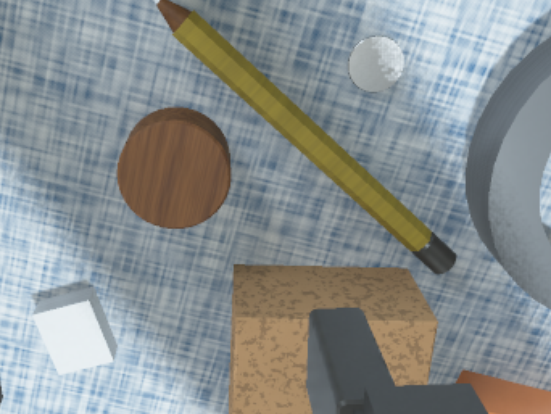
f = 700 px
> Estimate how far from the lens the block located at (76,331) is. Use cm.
Approx. 26.2 cm.
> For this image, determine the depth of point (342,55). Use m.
Approx. 0.244 m.
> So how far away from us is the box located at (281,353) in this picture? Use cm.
Approx. 23.6 cm.
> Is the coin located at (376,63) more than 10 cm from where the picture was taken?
Yep.
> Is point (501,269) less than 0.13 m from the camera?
Nope.
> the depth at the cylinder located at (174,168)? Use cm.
Approx. 23.2 cm.
